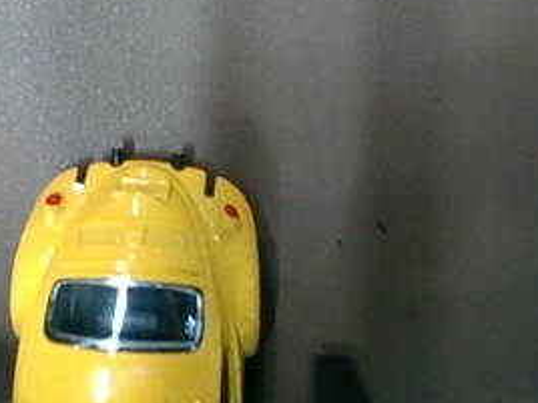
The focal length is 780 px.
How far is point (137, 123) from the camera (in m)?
0.155
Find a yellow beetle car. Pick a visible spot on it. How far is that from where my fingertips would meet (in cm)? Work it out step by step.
Where the fingertips would meet: at (138, 384), depth: about 16.4 cm
Yellow beetle car: at (133, 273), depth: about 12.9 cm
Forward = object depth - fingertip depth = 12.9 - 16.4 = -3.5 cm
Right of the fingertips: about 0.1 cm
Down from the fingertips: about -3.2 cm
Total distance = sqrt(forward^2 + right^2 + down^2) = sqrt((-3.5)^2 + 0.1^2 + (-3.2)^2) = 4.7 cm
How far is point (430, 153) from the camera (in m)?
0.151
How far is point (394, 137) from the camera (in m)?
0.151
